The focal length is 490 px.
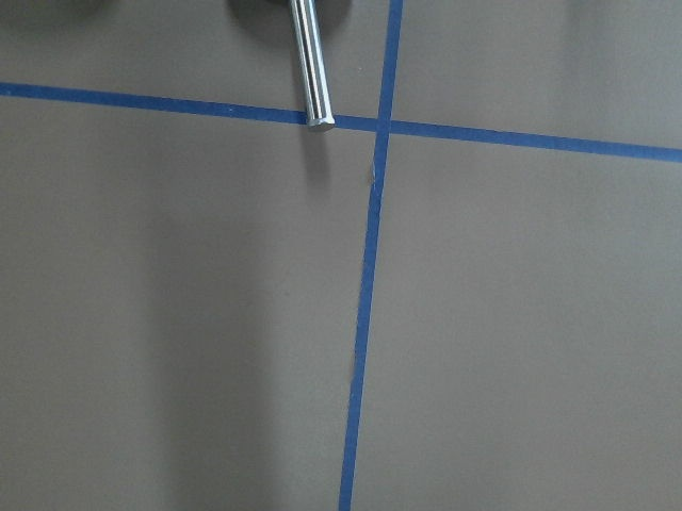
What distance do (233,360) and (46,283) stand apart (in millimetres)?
157

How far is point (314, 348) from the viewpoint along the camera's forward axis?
0.393 metres

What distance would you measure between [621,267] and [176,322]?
357 mm

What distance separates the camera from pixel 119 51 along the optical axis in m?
0.374

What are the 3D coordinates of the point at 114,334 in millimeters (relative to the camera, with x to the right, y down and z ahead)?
(-179, 64, 388)

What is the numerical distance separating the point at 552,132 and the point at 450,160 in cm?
8.3

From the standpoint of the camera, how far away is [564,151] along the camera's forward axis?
1.270ft

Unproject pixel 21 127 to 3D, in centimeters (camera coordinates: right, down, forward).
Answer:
(-24.5, -9.7, 37.5)

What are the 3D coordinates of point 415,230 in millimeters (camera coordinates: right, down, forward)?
(57, -18, 388)

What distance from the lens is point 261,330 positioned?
0.390 meters

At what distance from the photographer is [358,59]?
378 mm

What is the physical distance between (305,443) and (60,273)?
9.26 inches

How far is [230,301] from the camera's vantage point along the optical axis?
0.388 m

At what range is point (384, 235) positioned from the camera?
1.273 feet

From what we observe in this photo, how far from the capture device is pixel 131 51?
37.4cm

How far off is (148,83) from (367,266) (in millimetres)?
219

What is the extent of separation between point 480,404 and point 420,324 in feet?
0.269

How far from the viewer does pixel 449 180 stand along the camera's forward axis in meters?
0.386
